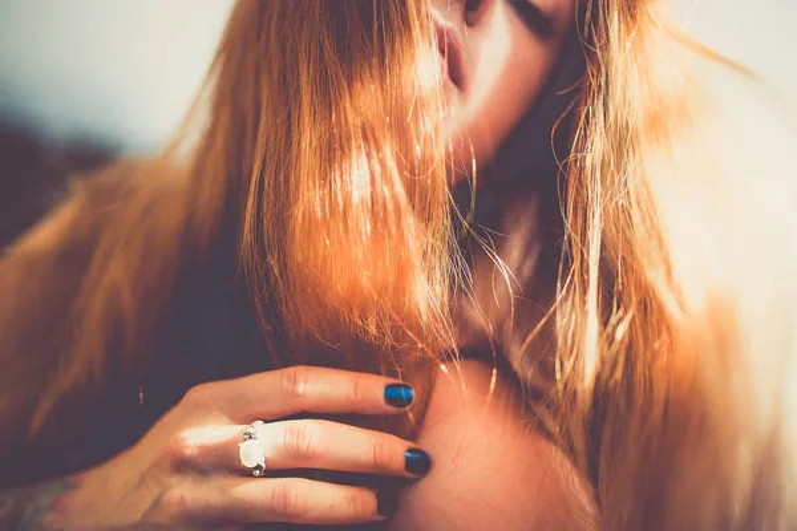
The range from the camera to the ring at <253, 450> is 24.9 cm.
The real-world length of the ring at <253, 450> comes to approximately 1.9 cm.
